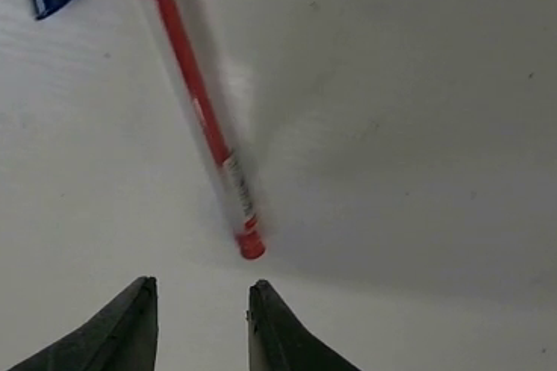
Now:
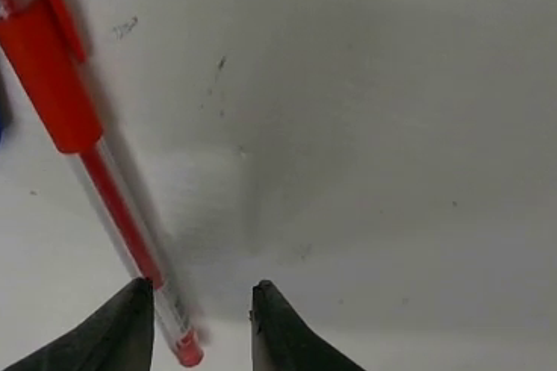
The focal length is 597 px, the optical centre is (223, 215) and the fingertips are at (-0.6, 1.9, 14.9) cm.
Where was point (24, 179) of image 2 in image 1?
[100, 35]
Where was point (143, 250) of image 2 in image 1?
[209, 114]
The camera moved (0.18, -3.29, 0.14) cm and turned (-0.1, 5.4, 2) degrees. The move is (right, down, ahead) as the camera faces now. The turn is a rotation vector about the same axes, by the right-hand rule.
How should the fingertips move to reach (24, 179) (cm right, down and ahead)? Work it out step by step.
Same point in image 1: (100, 35)
Lens distortion: small
With the camera's turn undone = (100, 35) rotated by (0.1, -5.4, -2) degrees = (33, 35)
Disparity in y = 35 - 179 = -144 px
Pixels from centre = 35 - 215 = -180 px
Depth = (focal length * move down - pixels from centre * move ahead) / disparity = (597 * (-3.29) - (-180) * 0.14) / (-144) = (-1964.13 - (-25.2)) / (-144) = -1938.93 / (-144) = 13.5 cm
Right of the camera = (x - centre x) * depth / focal length = (24 - 223) * 13.5 / 597 = -4.5 cm
Down from the camera = (y - centre y) * depth / focal length = (179 - 215) * 13.5 / 597 = -0.8 cm
From the fingertips = (right, down, depth) - fingertips = (-4.5, -0.8, 13.5) - (-0.6, 1.9, 14.9) = (-3.9, -2.7, -1.4) cm
Between the fingers? no
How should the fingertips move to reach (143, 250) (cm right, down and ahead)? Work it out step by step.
Same point in image 1: (209, 114)
Lens distortion: small
With the camera's turn undone = (209, 114) rotated by (0.1, -5.4, -2) degrees = (149, 114)
Disparity in y = 114 - 250 = -136 px
Pixels from centre = 114 - 215 = -101 px
Depth = (focal length * move down - pixels from centre * move ahead) / disparity = (597 * (-3.29) - (-101) * 0.14) / (-136) = (-1964.13 - (-14.14)) / (-136) = -1949.99 / (-136) = 14.3 cm
Right of the camera = (x - centre x) * depth / focal length = (143 - 223) * 14.3 / 597 = -1.9 cm
Down from the camera = (y - centre y) * depth / focal length = (250 - 215) * 14.3 / 597 = 0.8 cm
From the fingertips = (right, down, depth) - fingertips = (-1.9, 0.8, 14.3) - (-0.6, 1.9, 14.9) = (-1.3, -1.1, -0.6) cm
Between the fingers? maybe
